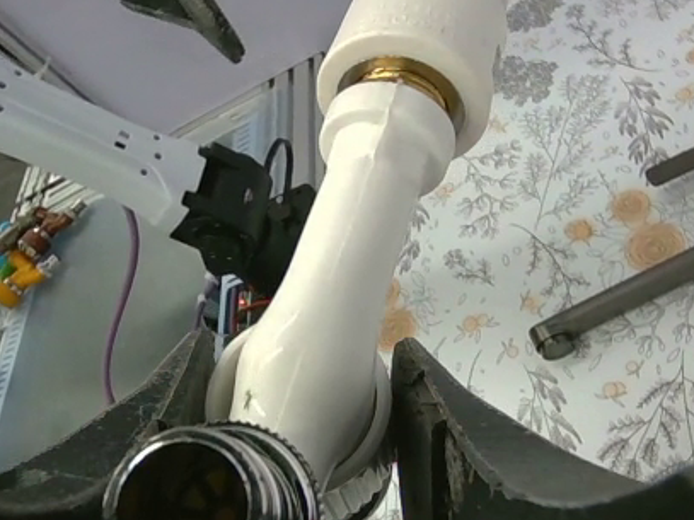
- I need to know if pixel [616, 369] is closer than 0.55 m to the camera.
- yes
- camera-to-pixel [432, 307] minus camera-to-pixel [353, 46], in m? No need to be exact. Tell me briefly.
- Depth difference is 0.41 m.
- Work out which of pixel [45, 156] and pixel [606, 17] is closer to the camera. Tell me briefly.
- Pixel [45, 156] is in front.
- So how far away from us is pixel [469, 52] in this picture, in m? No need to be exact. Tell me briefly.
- The camera is 0.13 m from pixel [469, 52].
